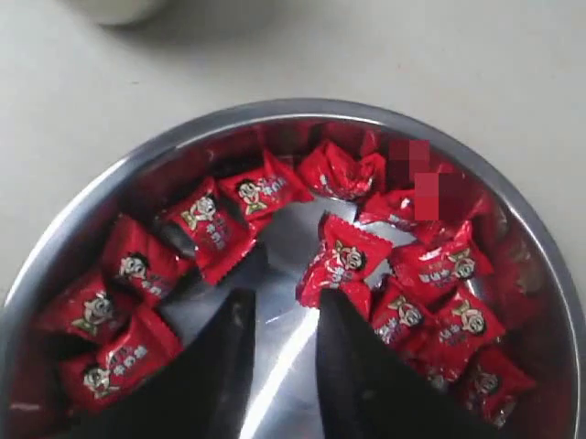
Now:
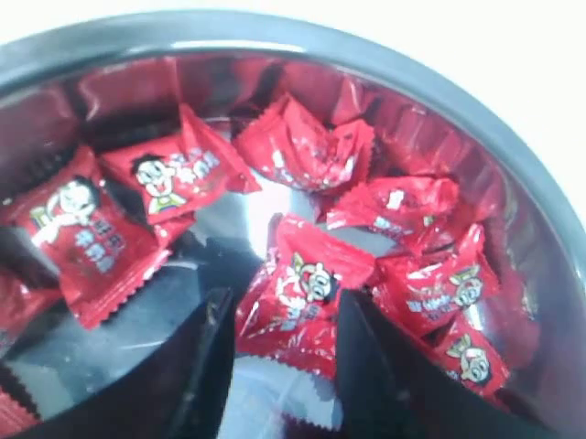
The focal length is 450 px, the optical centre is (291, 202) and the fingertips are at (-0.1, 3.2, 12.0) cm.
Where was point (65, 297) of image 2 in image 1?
[198, 265]
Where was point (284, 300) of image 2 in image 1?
[330, 269]
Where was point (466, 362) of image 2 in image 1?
[466, 319]
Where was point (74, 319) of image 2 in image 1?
[202, 279]
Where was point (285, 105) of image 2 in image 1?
[326, 146]
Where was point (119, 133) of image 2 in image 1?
[228, 168]
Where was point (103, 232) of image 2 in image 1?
[220, 225]
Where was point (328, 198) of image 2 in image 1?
[360, 204]
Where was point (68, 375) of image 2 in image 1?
[197, 316]
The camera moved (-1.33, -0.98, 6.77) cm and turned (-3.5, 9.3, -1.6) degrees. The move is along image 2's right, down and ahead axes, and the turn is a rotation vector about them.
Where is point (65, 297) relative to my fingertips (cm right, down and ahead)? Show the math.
In image 1: (198, 265)
Lens distortion: small
Without the rotation = (198, 265) rotated by (3.5, -9.3, 1.6) degrees = (118, 236)
Parallax in y = 236 - 297 = -61 px
Pixels from centre = 236 - 202 = 34 px
Depth = (focal length · move down - pixels from centre · move ahead) / parallax = (450 · (-0.98) - 34 · 6.77) / (-61) = (-441 - 230.18) / (-61) = -671.18 / (-61) = 11.0 cm
Right of the camera = (x - centre x) · depth / focal length = (65 - 291) · 11.0 / 450 = -5.5 cm
Down from the camera = (y - centre y) · depth / focal length = (297 - 202) · 11.0 / 450 = 2.3 cm
From the fingertips = (right, down, depth) - fingertips = (-5.5, 2.3, 11.0) - (-0.1, 3.2, 12.0) = (-5.4, -0.9, -1.0) cm
If I closed now, would that point be between the fingertips? no
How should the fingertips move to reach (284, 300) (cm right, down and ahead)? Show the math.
In image 1: (330, 269)
Lens distortion: small
Without the rotation = (330, 269) rotated by (3.5, -9.3, 1.6) degrees = (255, 241)
Parallax in y = 241 - 300 = -59 px
Pixels from centre = 241 - 202 = 39 px
Depth = (focal length · move down - pixels from centre · move ahead) / parallax = (450 · (-0.98) - 39 · 6.77) / (-59) = (-441 - 264.03) / (-59) = -705.03 / (-59) = 11.9 cm
Right of the camera = (x - centre x) · depth / focal length = (284 - 291) · 11.9 / 450 = -0.2 cm
Down from the camera = (y - centre y) · depth / focal length = (300 - 202) · 11.9 / 450 = 2.6 cm
From the fingertips = (right, down, depth) - fingertips = (-0.2, 2.6, 11.9) - (-0.1, 3.2, 12.0) = (-0.1, -0.6, -0.1) cm
If I closed now, would that point be between the fingertips? yes
